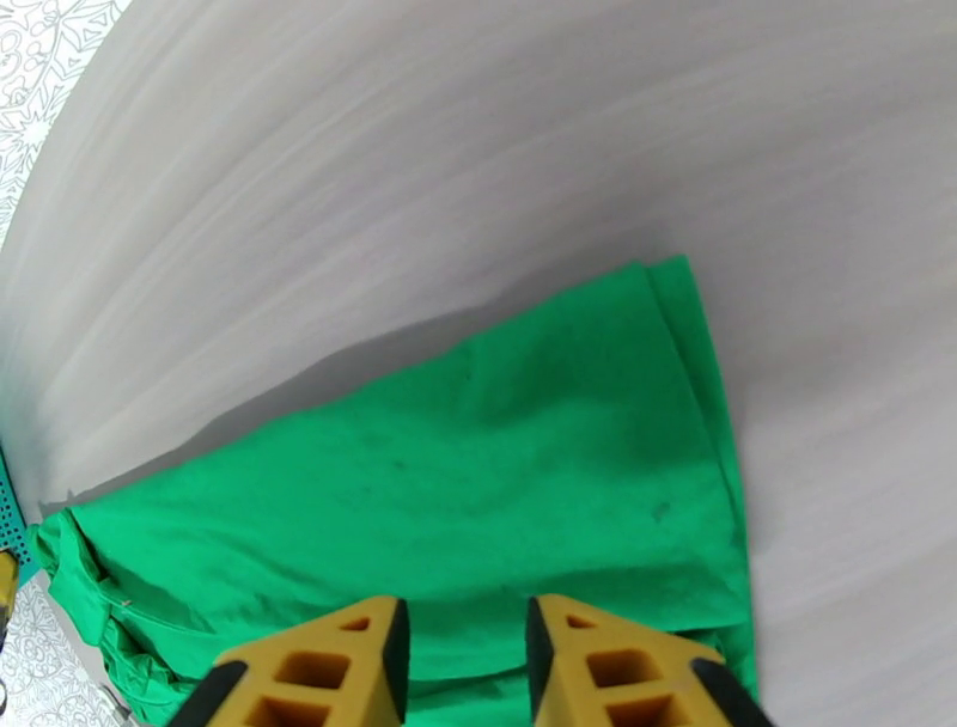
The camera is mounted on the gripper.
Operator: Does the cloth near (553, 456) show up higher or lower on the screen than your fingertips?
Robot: In the picture, the cloth near (553, 456) appears higher than the fingertips.
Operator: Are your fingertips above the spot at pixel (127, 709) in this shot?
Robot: Yes.
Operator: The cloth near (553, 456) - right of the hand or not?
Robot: Yes
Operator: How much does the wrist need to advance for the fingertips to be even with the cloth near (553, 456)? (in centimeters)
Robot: It's 4.9 cm.
